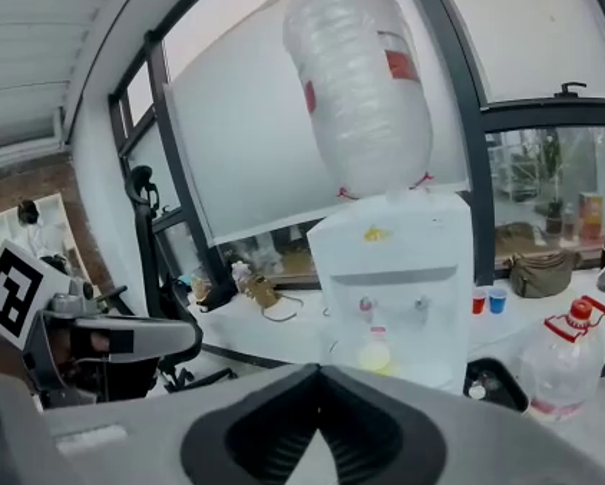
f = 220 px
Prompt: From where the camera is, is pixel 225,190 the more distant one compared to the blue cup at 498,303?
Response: Yes

